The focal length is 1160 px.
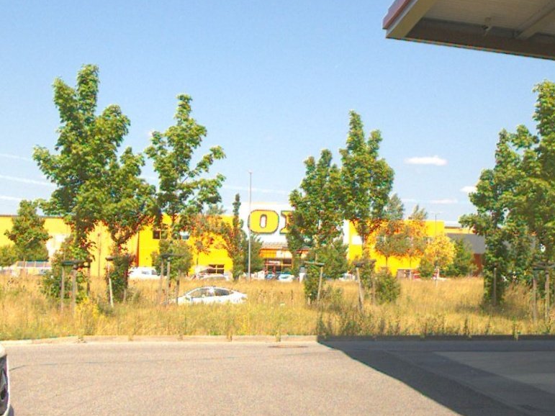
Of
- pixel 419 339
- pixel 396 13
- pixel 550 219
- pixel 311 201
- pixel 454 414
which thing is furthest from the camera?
pixel 311 201

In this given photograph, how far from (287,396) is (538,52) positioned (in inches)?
433

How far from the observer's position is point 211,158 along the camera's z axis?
34.4 meters

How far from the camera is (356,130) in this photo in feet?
108

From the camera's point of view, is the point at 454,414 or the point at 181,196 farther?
the point at 181,196

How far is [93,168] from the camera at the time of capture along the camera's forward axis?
30.1 meters

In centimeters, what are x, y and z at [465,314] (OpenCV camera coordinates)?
(526, 282, 3235)

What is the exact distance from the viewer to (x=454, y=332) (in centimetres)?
2744

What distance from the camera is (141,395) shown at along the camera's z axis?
14237 millimetres

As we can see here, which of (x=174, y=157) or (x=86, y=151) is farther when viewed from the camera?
(x=174, y=157)

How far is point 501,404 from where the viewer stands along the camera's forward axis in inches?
529

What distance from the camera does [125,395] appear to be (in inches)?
558

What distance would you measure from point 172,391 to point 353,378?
3036 mm

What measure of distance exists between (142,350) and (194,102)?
12.7 meters

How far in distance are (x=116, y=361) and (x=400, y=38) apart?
26.2ft

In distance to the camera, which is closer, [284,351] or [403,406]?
[403,406]

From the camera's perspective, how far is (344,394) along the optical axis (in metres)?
14.5

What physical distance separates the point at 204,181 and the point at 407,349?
1260cm

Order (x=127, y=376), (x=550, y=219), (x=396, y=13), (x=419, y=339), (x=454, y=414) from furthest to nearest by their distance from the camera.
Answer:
(x=550, y=219) > (x=419, y=339) > (x=396, y=13) > (x=127, y=376) > (x=454, y=414)

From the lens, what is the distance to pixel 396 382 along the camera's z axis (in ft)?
52.3

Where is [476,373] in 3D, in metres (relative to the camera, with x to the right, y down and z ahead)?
(3.06, 2.42, 17.80)

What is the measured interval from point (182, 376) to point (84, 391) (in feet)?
8.74

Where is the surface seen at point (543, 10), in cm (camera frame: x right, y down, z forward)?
(480, -340, 2114)
